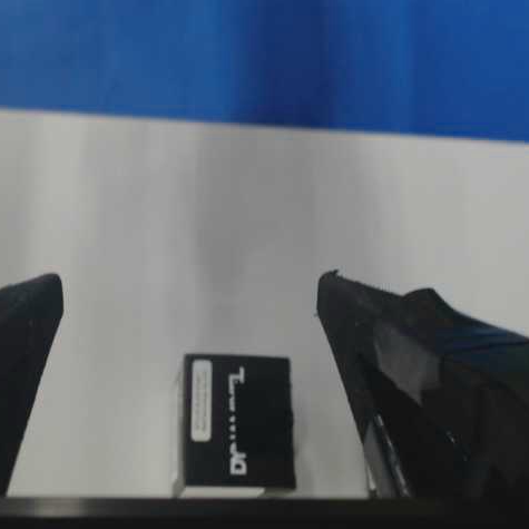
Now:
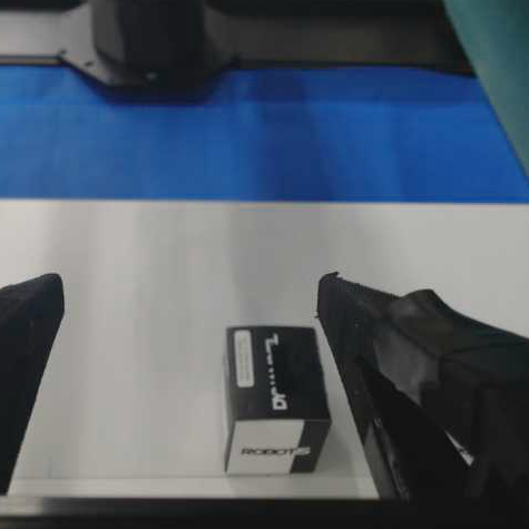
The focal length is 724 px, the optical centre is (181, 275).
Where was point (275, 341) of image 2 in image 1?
[241, 377]
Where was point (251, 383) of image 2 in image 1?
[207, 436]
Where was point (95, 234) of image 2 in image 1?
[35, 161]
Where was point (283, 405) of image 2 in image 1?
[242, 469]
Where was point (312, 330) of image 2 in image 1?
[287, 361]
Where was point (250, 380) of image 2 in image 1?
[206, 432]
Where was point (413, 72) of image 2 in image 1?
out of view
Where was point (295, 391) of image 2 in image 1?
[258, 450]
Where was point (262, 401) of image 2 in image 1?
[218, 462]
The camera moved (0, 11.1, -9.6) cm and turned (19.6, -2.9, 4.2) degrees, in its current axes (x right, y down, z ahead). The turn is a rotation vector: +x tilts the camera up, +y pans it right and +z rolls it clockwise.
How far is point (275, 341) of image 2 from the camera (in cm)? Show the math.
In image 1: (241, 377)
Lens distortion: small
With the camera's turn undone = (241, 377) rotated by (-19.6, 2.9, -4.2) degrees = (306, 648)
Shift in y = 648 - 341 = 307 px
Pixels from centre = 648 - 275 = 373 px
Depth = (focal length * move down - pixels from centre * move ahead) / shift = (724 * 11.1 - 373 * (-9.6)) / 307 = (8036.4 - (-3580.8)) / 307 = 11617.2 / 307 = 37.8 cm
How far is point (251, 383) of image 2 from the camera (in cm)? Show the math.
In image 1: (207, 436)
Lens distortion: small
With the camera's turn undone = (207, 436) rotated by (-19.6, 2.9, -4.2) degrees = (275, 727)
Shift in y = 727 - 383 = 344 px
Pixels from centre = 727 - 275 = 452 px
Depth = (focal length * move down - pixels from centre * move ahead) / shift = (724 * 11.1 - 452 * (-9.6)) / 344 = (8036.4 - (-4339.2)) / 344 = 12375.6 / 344 = 36.0 cm
